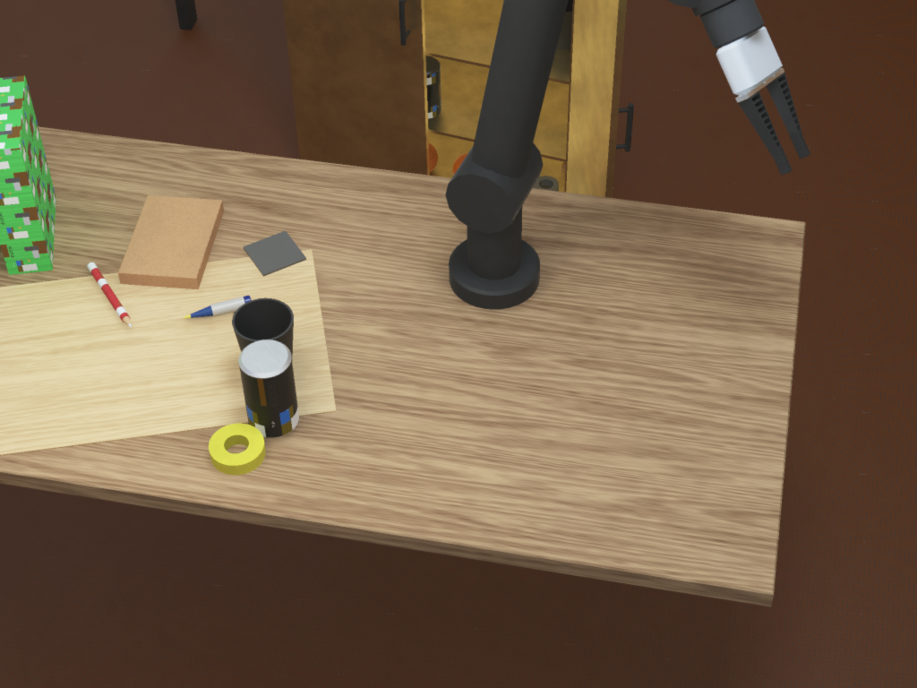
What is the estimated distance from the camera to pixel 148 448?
2.069 metres

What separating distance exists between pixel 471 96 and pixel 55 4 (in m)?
1.261

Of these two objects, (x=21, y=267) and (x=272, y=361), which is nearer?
(x=272, y=361)

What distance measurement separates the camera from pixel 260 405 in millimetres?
2027

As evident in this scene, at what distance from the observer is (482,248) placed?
219.2 cm

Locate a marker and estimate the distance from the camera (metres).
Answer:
(109, 293), 2.250 metres

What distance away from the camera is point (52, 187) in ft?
7.836

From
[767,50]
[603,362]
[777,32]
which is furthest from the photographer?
[777,32]

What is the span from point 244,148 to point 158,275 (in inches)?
56.96

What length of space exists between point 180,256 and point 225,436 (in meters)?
0.347

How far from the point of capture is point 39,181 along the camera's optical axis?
227.8 cm

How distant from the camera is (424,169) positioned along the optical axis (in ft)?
11.277

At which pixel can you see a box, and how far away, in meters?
(171, 242), 2.305 meters

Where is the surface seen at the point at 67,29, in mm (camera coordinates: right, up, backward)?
(-971, 782, -3995)

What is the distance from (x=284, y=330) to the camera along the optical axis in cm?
212.0

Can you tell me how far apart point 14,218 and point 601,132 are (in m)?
1.147

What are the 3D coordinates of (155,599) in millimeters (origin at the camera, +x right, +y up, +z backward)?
(-528, -445, -2800)

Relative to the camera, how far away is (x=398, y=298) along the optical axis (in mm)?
2255

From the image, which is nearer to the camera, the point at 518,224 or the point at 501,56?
the point at 501,56
